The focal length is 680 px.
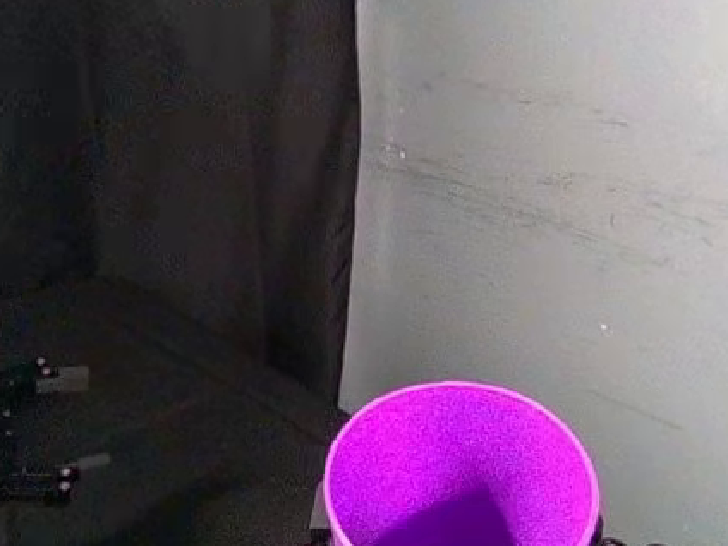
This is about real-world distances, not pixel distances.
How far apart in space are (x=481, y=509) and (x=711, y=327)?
62.7 cm

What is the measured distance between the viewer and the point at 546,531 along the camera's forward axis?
150 millimetres

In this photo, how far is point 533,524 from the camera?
15.3cm

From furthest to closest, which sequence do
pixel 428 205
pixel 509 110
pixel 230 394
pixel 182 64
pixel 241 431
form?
pixel 428 205 → pixel 182 64 → pixel 509 110 → pixel 230 394 → pixel 241 431

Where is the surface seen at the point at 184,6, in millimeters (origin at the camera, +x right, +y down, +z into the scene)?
(-215, -322, 816)

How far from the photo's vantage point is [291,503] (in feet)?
1.826

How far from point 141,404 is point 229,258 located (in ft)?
1.139

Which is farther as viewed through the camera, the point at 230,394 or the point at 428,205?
the point at 428,205

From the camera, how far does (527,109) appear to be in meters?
0.768

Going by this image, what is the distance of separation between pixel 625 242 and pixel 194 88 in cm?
55.6

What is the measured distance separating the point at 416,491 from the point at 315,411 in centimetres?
52.2

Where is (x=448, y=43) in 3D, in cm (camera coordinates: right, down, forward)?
(10.5, -28.3, 82.0)

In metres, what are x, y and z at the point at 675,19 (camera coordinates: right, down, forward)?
(0.304, -0.248, 0.633)

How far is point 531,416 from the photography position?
147 millimetres

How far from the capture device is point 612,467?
81.8 centimetres

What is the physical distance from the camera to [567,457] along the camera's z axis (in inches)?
5.60

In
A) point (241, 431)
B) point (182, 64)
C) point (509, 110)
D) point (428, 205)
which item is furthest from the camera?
point (428, 205)

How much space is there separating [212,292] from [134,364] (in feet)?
0.892

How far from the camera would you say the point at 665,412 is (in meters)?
0.751

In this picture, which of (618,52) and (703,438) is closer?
(618,52)

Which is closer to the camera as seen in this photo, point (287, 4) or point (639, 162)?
point (639, 162)

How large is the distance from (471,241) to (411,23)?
290mm

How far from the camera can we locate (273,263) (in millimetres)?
997
